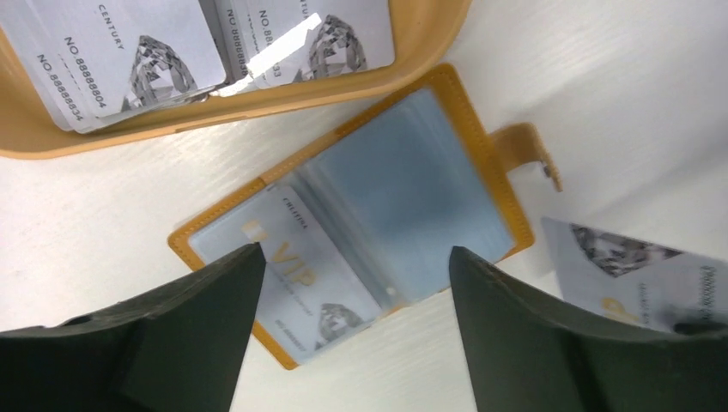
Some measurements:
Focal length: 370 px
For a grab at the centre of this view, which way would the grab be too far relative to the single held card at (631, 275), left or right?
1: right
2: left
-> 2
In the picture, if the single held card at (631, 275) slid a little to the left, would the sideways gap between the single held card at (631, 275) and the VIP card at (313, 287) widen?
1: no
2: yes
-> 1
